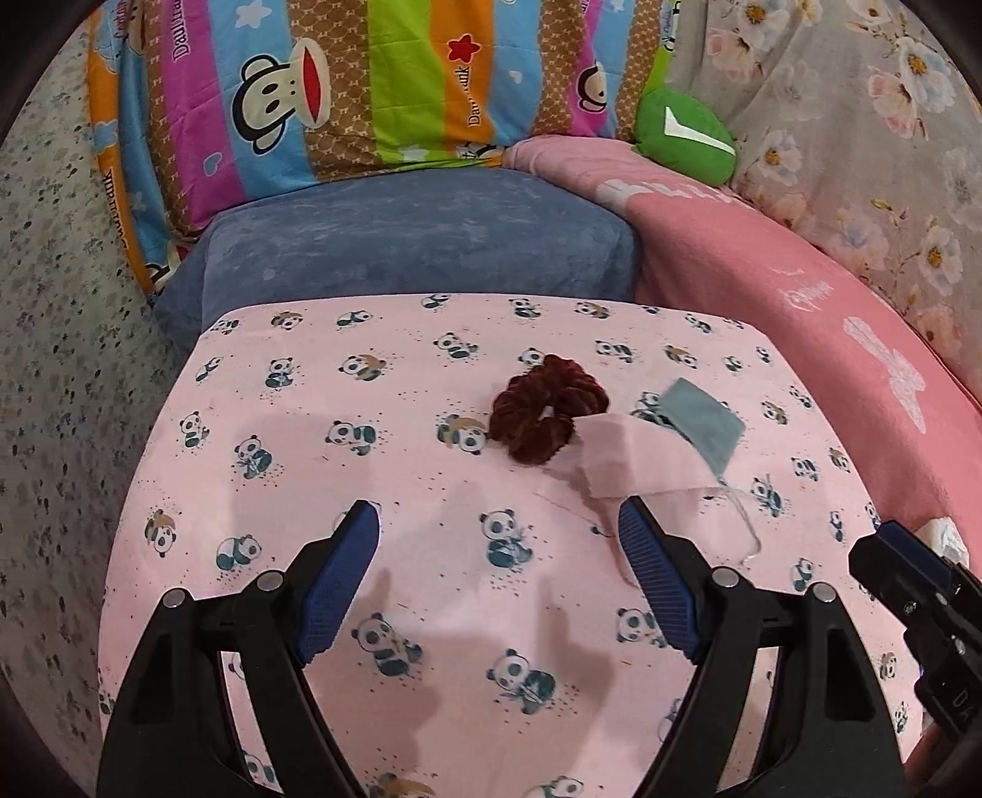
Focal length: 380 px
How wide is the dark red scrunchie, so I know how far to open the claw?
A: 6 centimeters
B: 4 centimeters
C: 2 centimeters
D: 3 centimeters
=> A
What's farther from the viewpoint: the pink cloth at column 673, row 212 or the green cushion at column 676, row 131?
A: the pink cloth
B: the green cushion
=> B
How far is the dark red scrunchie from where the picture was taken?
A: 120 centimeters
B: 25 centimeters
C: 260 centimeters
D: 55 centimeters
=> B
